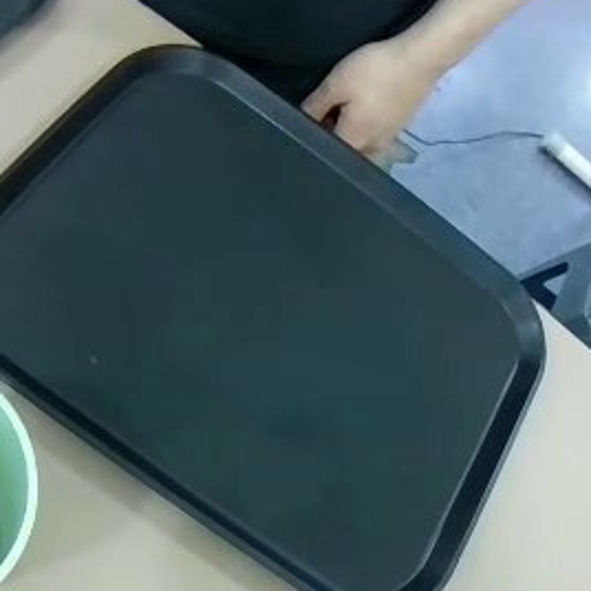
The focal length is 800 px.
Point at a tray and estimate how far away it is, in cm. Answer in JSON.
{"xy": [190, 274], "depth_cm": 46.1}
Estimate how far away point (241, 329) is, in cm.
46.3
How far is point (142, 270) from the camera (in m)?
0.45
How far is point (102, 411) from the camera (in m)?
0.42
